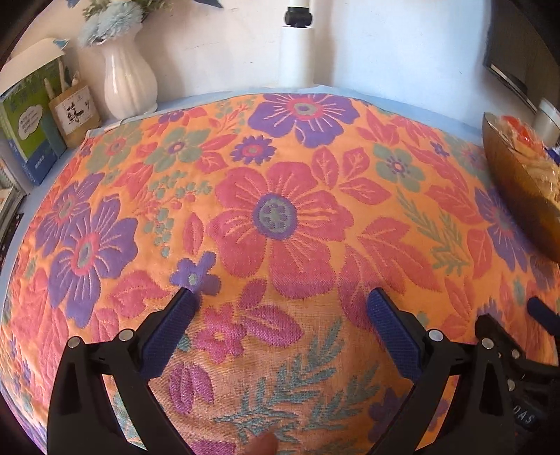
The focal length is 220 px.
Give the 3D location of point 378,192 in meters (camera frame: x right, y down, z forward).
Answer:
(0.073, -0.028, 0.146)

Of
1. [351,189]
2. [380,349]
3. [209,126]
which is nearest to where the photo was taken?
[380,349]

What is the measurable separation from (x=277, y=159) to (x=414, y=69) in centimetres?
35.6

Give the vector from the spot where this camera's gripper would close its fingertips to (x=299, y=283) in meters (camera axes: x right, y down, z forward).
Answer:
(0.011, -0.006, -0.018)

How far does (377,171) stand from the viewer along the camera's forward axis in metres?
0.15

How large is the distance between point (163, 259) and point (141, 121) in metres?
0.22

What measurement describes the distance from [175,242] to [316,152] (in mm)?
124

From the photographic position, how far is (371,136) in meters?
0.18

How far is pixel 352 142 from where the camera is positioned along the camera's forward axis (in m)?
0.17

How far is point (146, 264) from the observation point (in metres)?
0.12

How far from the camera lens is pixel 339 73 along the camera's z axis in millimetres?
287

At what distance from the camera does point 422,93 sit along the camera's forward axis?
288 mm

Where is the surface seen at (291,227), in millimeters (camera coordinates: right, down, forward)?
(7, -2, 132)

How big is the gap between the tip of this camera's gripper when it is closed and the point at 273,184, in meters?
0.07

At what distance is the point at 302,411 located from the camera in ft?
0.25

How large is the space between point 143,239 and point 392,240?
16.8cm

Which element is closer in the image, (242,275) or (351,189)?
(242,275)

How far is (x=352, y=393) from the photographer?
0.08m

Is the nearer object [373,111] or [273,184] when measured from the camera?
[273,184]

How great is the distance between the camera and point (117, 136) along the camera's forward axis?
0.669 ft

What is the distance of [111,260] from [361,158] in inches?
8.14

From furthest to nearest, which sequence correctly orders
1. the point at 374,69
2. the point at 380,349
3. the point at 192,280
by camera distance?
the point at 374,69 → the point at 192,280 → the point at 380,349

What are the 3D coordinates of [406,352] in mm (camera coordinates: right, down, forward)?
(49, 48, 63)

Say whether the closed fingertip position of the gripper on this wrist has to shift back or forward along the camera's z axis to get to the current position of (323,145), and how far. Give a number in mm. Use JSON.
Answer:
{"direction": "forward", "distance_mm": 36}

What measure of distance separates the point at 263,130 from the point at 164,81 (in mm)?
281

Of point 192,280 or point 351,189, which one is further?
point 351,189

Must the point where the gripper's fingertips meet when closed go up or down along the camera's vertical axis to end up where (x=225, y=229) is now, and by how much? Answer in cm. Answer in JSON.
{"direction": "up", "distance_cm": 3.5}
